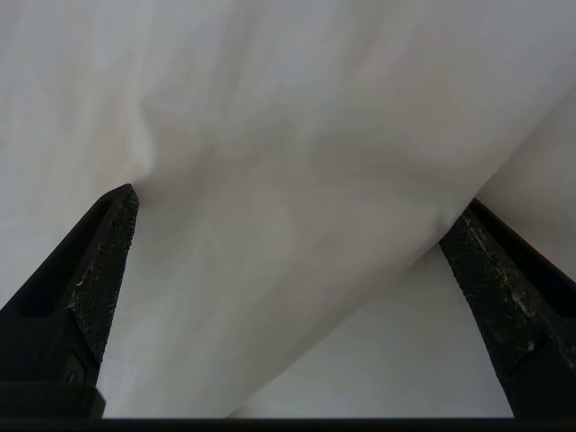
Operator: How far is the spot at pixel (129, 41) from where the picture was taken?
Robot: 14.8 cm
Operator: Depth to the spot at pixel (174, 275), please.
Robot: 13.2 cm
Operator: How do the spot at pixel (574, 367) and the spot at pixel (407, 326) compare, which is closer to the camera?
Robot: the spot at pixel (574, 367)
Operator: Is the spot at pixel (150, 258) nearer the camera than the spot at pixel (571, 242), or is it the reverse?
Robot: the spot at pixel (571, 242)
